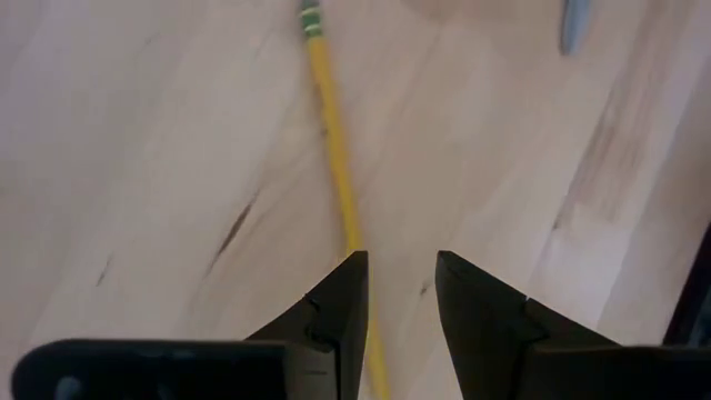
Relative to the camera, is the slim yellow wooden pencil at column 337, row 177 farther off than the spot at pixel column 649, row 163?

Nope.

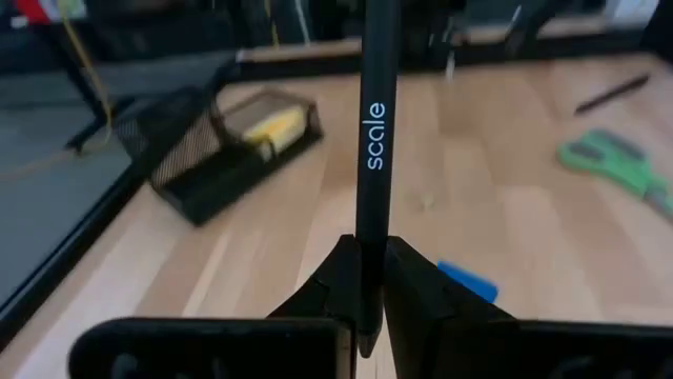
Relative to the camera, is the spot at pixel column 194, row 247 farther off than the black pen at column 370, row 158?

Yep.

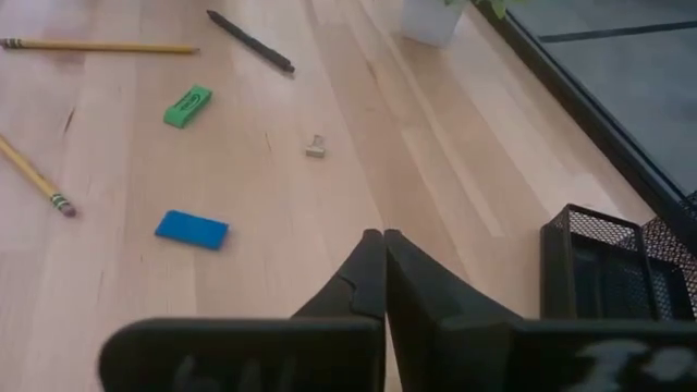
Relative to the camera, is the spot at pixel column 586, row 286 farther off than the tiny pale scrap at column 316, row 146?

Nope.

